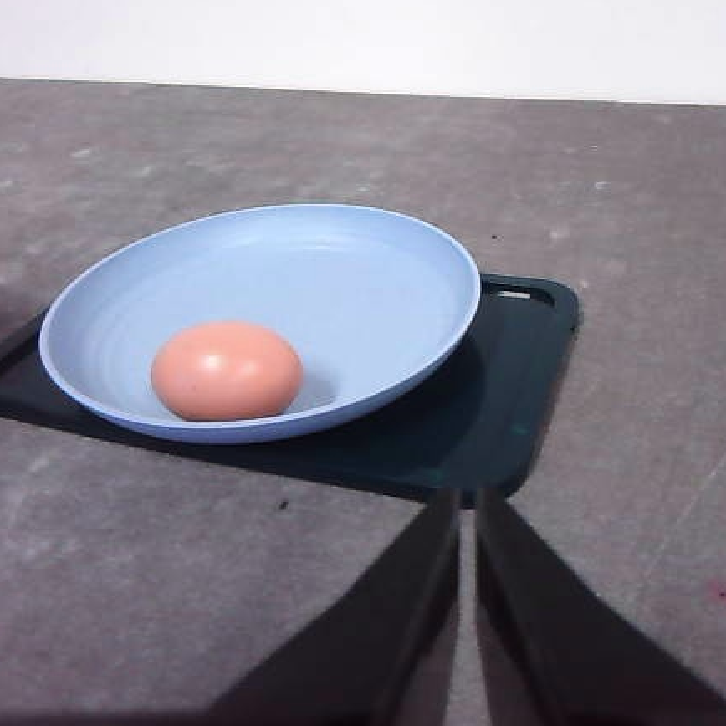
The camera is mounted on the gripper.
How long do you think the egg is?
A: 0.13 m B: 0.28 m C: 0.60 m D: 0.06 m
D
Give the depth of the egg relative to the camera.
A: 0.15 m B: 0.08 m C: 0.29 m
C
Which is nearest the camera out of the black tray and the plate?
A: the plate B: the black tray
B
